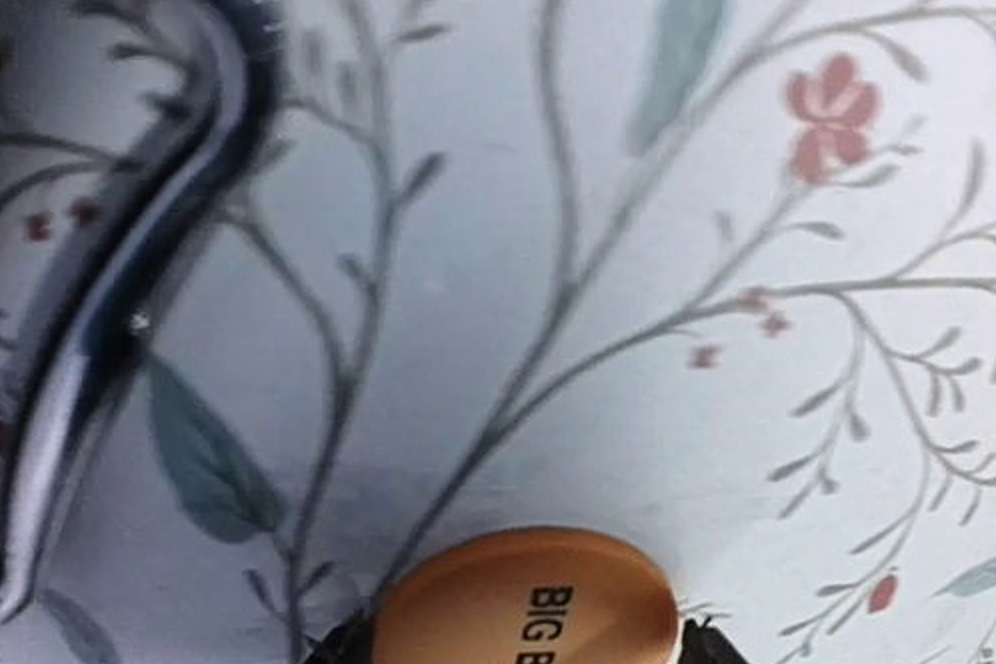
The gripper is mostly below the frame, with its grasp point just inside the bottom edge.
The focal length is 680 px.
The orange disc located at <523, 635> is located 0.6 centimeters from the end effector's fingertips.
